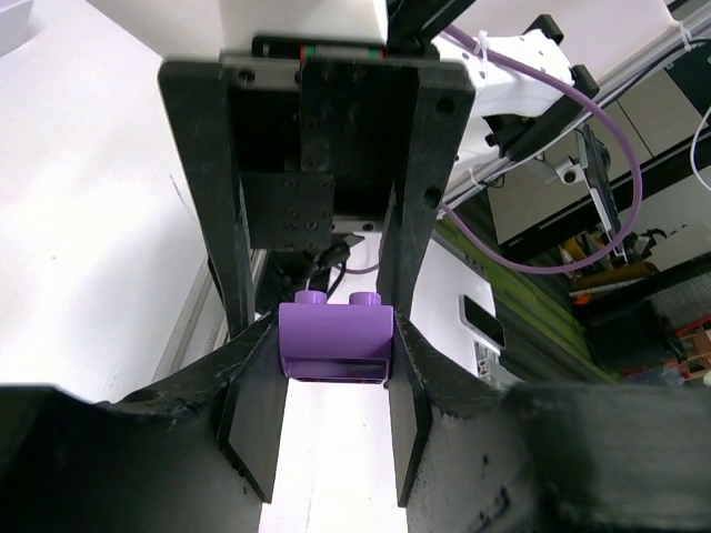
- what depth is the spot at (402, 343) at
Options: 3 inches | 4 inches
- 4 inches
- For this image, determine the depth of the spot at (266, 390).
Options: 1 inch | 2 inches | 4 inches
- 4 inches
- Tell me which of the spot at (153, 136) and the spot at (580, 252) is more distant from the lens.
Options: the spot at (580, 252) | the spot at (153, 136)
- the spot at (580, 252)
